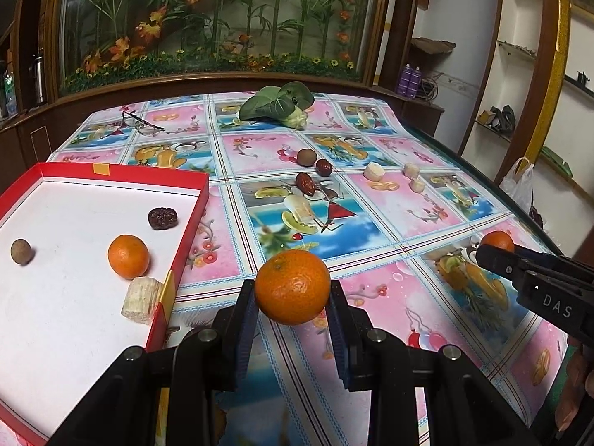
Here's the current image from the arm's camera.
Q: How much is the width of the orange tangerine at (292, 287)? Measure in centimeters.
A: around 3.2 cm
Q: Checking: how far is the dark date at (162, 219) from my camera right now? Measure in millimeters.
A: around 188 mm
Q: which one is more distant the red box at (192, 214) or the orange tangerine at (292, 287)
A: the red box
